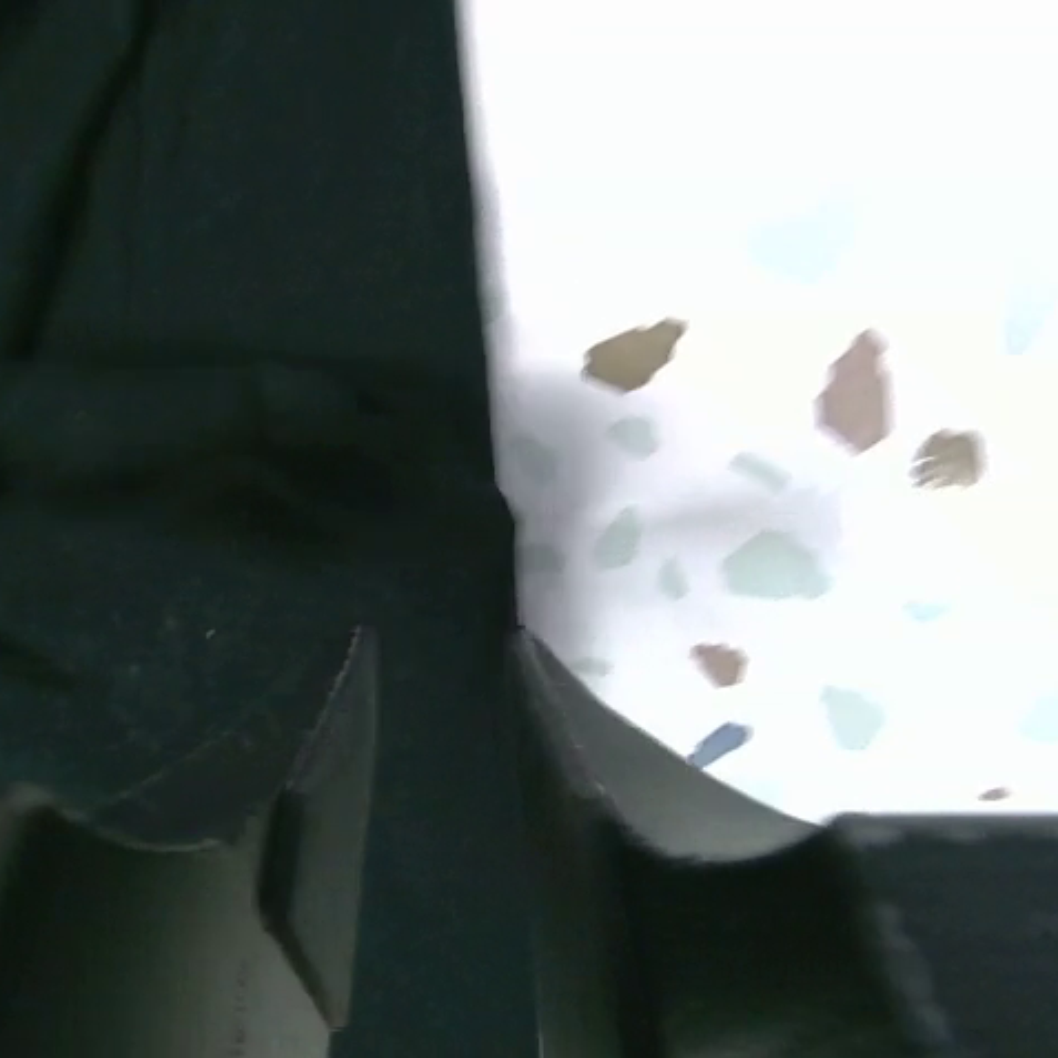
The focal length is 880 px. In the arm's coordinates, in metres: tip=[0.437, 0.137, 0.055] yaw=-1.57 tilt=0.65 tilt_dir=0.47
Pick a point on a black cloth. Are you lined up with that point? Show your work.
Black cloth: at (105, 364)
Going straight down, the gripper lands at: (496, 582)
Gap right in the image ≈ -0.085 m
Gap up in the image ≈ 0.042 m
Image right, in the arm's axes = (cos(yaw), sin(yaw)) = (cos(-1.57), sin(-1.57)) = (0.001, -1.000)
Image up, in the arm's axes = (-sin(yaw), cos(yaw)) = (1.000, 0.001)
Move = gap right × image right + gap up × image up = -0.085 × (0.001, -1.000) + 0.042 × (1.000, 0.001) = (0.042, 0.085) m
Target = tip + move = (0.437, 0.137) + (0.042, 0.085) = (0.479, 0.222) m
Distance to move = √(0.042² + 0.085²) = 0.095 m
Lined up (within 0.02 m)? 0.095 ≥ 0.02, so no
